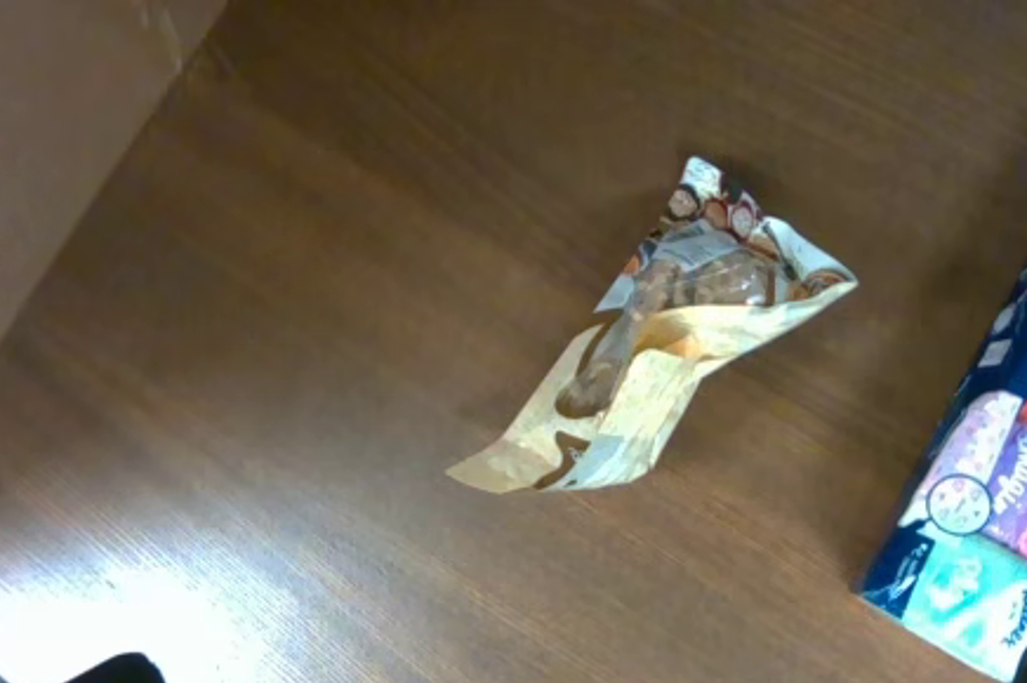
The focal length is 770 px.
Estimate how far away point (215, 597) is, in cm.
44.8
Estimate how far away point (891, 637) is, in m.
0.391
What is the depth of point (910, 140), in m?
0.424
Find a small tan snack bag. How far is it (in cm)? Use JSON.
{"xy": [726, 279], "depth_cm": 36.2}
